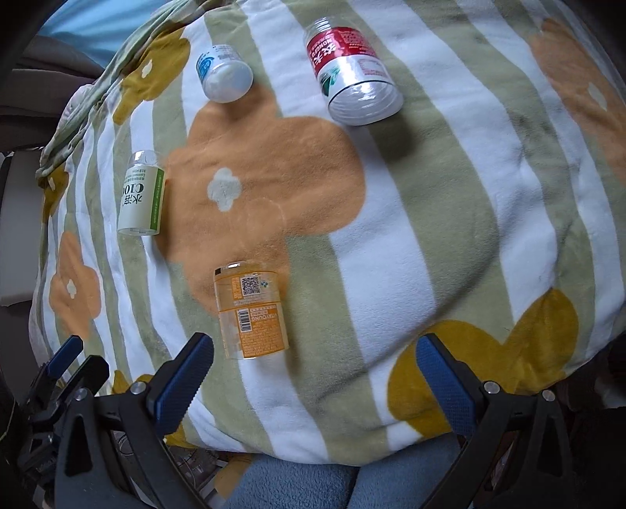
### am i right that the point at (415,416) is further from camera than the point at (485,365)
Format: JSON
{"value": true}

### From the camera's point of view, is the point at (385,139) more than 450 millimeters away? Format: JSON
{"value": false}

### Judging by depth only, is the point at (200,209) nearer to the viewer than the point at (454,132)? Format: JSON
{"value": false}

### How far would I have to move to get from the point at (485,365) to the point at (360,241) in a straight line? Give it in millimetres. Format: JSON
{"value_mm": 163}

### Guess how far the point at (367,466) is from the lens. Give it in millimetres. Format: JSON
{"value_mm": 206}

